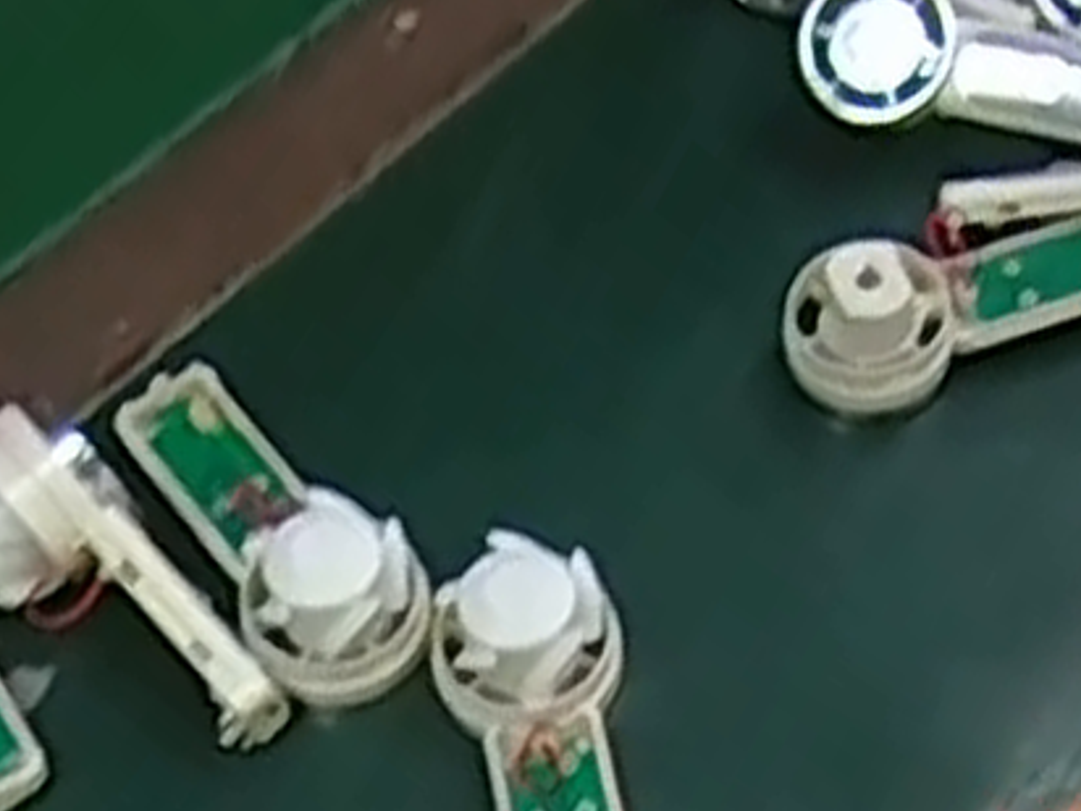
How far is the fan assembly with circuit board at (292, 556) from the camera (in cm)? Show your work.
Endpoints: (184, 367), (390, 693)
Actual span ≈ 8.5 cm
Apparent span = sqrt((390 - 184)^2 + (693 - 367)^2) = 386 px
Focal length ≈ 2060 px
Depth = focal length * actual span / apparent span = 2060 * 8.5 / 386 = 45.4 cm
